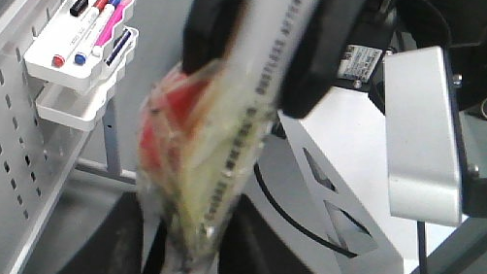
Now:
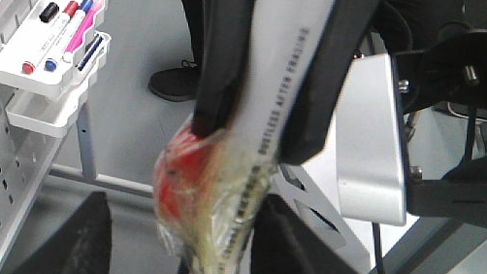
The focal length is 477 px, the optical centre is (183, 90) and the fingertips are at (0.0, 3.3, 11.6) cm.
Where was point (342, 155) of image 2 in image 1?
[393, 152]
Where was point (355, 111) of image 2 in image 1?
[406, 105]
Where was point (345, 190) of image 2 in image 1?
[396, 188]
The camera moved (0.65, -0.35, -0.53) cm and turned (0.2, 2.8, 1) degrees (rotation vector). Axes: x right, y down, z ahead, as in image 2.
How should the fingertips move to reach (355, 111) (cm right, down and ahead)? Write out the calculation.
Match in image 1: (406, 105)
Lens distortion: small
Corrected for the turn = (406, 105) rotated by (-0.2, -2.8, -1) degrees = (378, 103)
Shift in x = 378 - 355 = 23 px
Pixels from centre = 378 - 183 = 195 px
Depth = (focal length * move right - pixels from centre * move ahead) / shift = (477 * 0.65 - 195 * (-0.53)) / 23 = (310.05 - (-103.35)) / 23 = 413.4 / 23 = 18.0 cm
Right of the camera = (x - centre x) * depth / focal length = (355 - 183) * 18.0 / 477 = 6.5 cm
Down from the camera = (y - centre y) * depth / focal length = (111 - 90) * 18.0 / 477 = 0.8 cm
Offset = (right, down, depth) - fingertips = (6.5, 0.8, 18.0) - (0.0, 3.3, 11.6) = (6.5, -2.5, 6.4) cm
Would the fingertips close on that exact spot? no
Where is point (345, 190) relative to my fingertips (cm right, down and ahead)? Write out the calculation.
Match in image 1: (396, 188)
Lens distortion: small
Corrected for the turn = (396, 188) rotated by (-0.2, -2.8, -1) degrees = (370, 184)
Shift in x = 370 - 345 = 25 px
Pixels from centre = 370 - 183 = 187 px
Depth = (focal length * move right - pixels from centre * move ahead) / shift = (477 * 0.65 - 187 * (-0.53)) / 25 = (310.05 - (-99.11)) / 25 = 409.16 / 25 = 16.4 cm
Right of the camera = (x - centre x) * depth / focal length = (345 - 183) * 16.4 / 477 = 5.6 cm
Down from the camera = (y - centre y) * depth / focal length = (190 - 90) * 16.4 / 477 = 3.4 cm
Offset = (right, down, depth) - fingertips = (5.6, 3.4, 16.4) - (0.0, 3.3, 11.6) = (5.6, 0.1, 4.8) cm
Would the fingertips close on that exact spot? no
